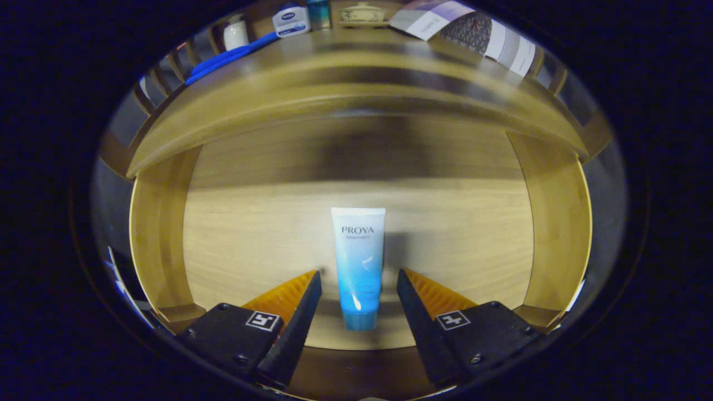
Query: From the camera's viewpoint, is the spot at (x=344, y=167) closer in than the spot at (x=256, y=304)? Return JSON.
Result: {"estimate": false}
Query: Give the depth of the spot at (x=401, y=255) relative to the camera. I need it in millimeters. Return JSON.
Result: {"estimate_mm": 147}
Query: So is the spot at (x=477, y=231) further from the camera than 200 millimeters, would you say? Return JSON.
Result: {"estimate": false}
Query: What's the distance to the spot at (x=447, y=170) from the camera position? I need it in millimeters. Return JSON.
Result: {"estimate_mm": 158}
